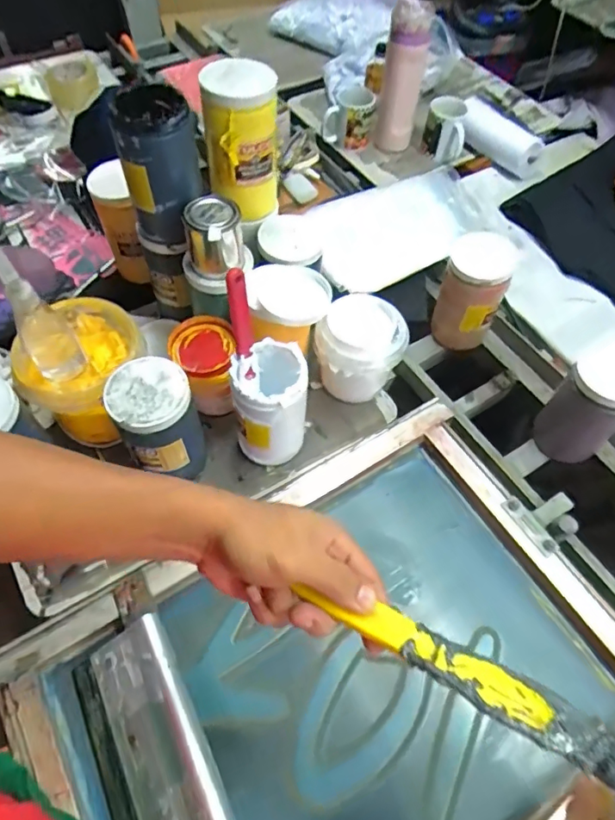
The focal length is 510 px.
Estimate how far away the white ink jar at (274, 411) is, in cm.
67.1
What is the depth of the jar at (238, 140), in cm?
67.8
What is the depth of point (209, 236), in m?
0.625
